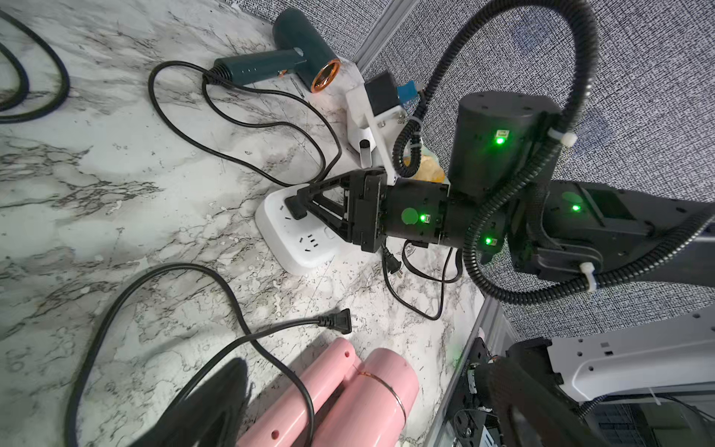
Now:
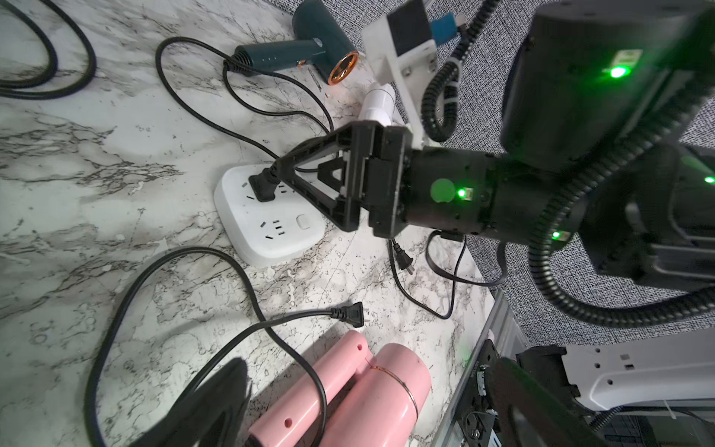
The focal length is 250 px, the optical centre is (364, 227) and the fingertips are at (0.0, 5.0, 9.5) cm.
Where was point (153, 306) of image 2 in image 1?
[135, 326]
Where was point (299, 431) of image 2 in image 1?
[286, 442]
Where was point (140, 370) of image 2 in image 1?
[123, 391]
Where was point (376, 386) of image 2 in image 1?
[364, 392]
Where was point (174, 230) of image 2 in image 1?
[155, 248]
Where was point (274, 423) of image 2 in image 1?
[261, 436]
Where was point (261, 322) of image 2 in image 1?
[247, 335]
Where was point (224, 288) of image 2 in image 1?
[208, 303]
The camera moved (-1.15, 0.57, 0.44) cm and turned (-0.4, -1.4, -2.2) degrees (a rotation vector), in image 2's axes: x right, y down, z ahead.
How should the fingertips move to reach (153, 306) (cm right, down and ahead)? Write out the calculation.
In image 1: (135, 326)
Lens distortion: small
Without the rotation = (135, 326) rotated by (0.4, 1.4, 2.2) degrees = (143, 313)
Disparity in x = 143 - 153 = -10 px
Pixels from centre = 143 - 364 = -221 px
Depth = (focal length × move right - pixels from centre × move ahead) / disparity = (250 × (-1.15) - (-221) × 0.44) / (-10) = (-287.5 - (-97.24)) / (-10) = -190.26 / (-10) = 19.0 cm
Right of the camera ≈ -16.1 cm
Down from the camera ≈ 5.7 cm
From the fingertips = (right, down, depth) - fingertips = (-16.1, 5.7, 19.0) - (0.0, 5.0, 9.5) = (-16.1, 0.7, 9.5) cm
Between the fingers? no
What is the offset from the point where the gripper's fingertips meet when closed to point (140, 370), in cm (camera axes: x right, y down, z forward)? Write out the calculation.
In image 1: (123, 391)
Lens distortion: small, but non-square pixels can throw off triangulation
Depth ≈ 16.9 cm
Right of the camera ≈ -15.2 cm
Down from the camera ≈ 9.0 cm
From the fingertips = (right, down, depth) - fingertips = (-15.2, 9.0, 16.9) - (0.0, 5.0, 9.5) = (-15.2, 4.0, 7.4) cm
Between the fingers? no
